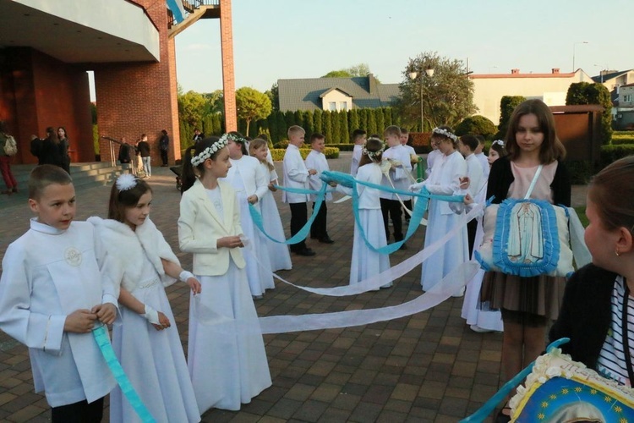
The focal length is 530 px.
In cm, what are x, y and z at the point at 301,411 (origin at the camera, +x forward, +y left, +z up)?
(367, 11, -140)

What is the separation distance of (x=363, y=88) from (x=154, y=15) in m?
49.4

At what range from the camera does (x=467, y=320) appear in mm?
5254

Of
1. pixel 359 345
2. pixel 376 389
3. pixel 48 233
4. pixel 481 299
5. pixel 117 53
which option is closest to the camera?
pixel 48 233

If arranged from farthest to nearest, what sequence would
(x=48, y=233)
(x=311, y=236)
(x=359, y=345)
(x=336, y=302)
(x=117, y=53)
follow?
(x=117, y=53)
(x=311, y=236)
(x=336, y=302)
(x=359, y=345)
(x=48, y=233)

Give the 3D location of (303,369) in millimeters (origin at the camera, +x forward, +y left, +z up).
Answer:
(4363, 109, -1307)

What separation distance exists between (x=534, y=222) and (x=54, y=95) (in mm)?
25917

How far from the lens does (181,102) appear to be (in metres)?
56.5

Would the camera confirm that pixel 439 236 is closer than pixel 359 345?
No

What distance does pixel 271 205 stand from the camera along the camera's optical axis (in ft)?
25.7

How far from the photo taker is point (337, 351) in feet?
15.5

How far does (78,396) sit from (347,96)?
226 ft

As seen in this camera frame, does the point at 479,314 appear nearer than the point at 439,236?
Yes

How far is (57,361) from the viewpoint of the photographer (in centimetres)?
251

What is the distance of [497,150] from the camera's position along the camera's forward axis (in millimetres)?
6859

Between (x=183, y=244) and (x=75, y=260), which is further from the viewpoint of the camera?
(x=183, y=244)

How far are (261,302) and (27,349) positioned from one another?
2459mm

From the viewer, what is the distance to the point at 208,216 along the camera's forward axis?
370 centimetres

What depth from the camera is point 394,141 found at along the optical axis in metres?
9.78

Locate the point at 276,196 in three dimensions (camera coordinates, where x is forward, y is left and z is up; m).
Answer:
(15.94, 1.22, 0.45)

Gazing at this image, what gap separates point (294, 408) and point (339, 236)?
6488 millimetres

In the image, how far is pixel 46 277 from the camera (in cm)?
246

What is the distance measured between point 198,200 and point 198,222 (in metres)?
0.16
